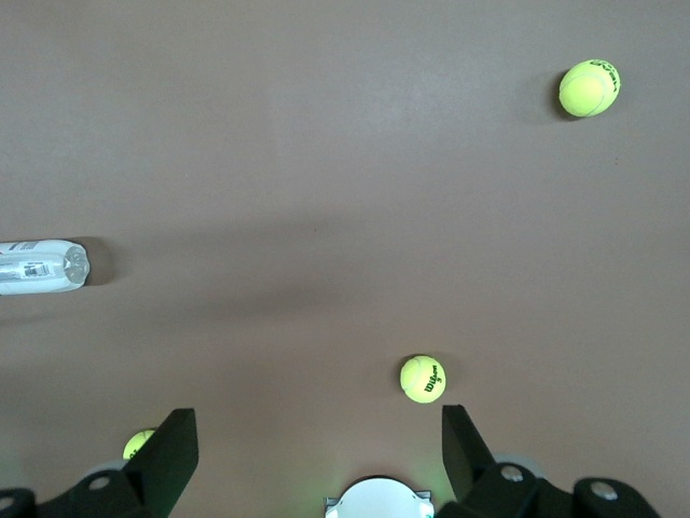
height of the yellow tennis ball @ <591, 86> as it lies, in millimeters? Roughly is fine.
62 mm
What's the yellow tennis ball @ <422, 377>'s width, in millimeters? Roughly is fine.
65 mm
